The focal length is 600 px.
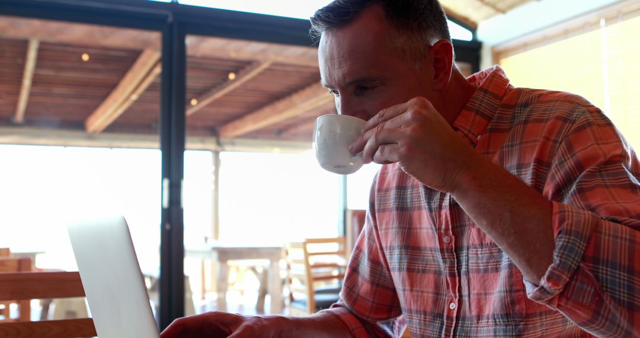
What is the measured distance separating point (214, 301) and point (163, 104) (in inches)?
48.2

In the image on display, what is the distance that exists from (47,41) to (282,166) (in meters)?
1.56

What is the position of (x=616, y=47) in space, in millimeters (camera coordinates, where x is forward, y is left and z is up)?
(3605, -1791, 737)

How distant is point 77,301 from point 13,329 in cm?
174

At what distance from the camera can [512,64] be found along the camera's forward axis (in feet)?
14.2

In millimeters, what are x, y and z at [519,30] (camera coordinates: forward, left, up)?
(4172, -1396, 969)

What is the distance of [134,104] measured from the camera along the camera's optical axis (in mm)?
3326

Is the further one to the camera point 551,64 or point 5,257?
point 551,64

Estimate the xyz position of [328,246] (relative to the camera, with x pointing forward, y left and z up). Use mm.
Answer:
(4402, -63, -571)

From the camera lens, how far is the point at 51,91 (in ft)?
10.3

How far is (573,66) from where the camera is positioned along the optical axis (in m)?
3.87

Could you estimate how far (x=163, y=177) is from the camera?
3.32 metres

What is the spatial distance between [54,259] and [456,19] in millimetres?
3117

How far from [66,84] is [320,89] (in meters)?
1.50

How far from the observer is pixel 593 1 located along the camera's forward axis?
364cm

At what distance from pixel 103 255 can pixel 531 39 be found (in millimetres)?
4022

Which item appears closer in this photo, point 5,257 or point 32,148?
point 5,257

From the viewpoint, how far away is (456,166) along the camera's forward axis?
748mm

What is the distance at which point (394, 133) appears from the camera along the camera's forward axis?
2.48 feet

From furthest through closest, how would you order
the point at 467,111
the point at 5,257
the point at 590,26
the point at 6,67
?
the point at 590,26, the point at 6,67, the point at 5,257, the point at 467,111

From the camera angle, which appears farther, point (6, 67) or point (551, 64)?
point (551, 64)

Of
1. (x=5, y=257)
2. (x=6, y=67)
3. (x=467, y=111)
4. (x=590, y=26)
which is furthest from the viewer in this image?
(x=590, y=26)

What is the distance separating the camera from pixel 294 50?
3.78 m
